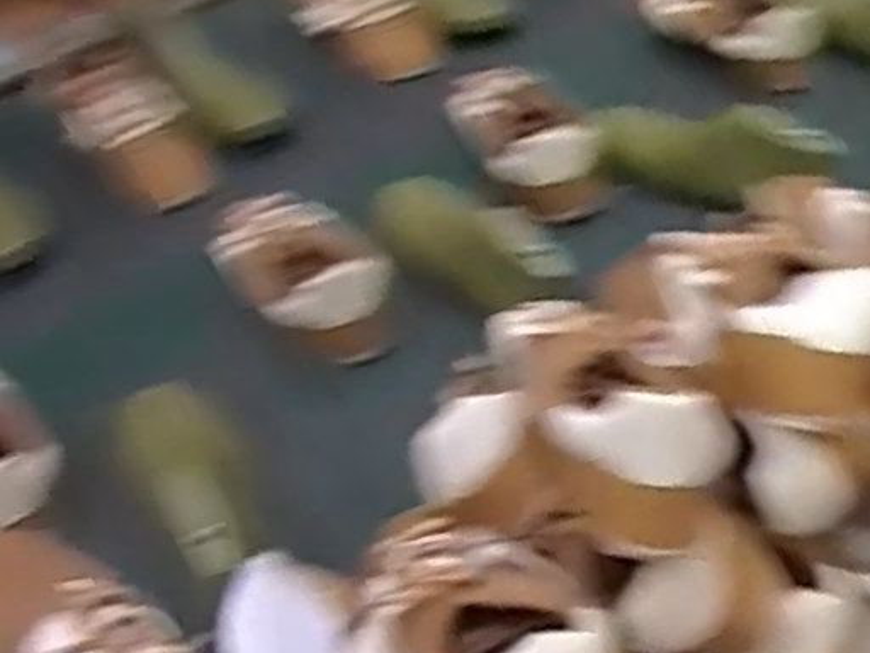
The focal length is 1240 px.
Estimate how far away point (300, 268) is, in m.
0.960
